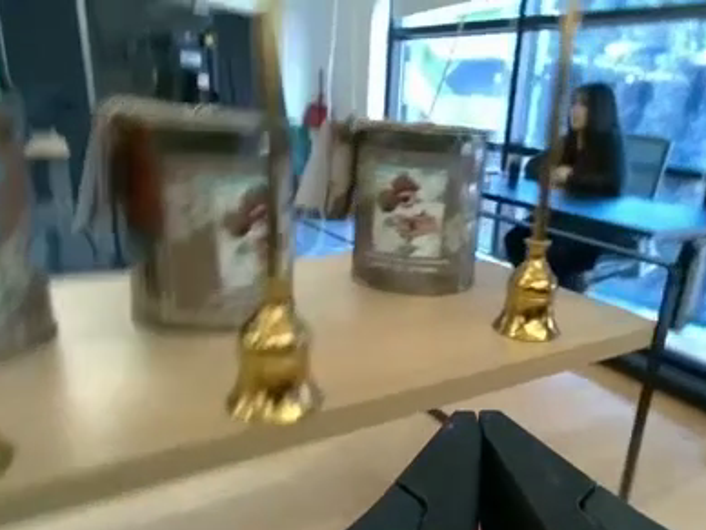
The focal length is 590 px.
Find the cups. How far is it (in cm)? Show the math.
Position in the image: (417, 201)
Edge pixels: (413, 124), (413, 294)
Size in pixels = 294 - 124 = 170 px
Real size ≈ 9.1 cm
Distance = focal length × real size / size in pixels = 590 × 9.1 / 170 = 31.6 cm
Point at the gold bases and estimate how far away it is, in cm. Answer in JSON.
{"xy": [273, 365], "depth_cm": 19.6}
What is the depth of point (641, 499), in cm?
41.9
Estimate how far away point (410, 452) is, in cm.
45.3
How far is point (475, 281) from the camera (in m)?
0.371
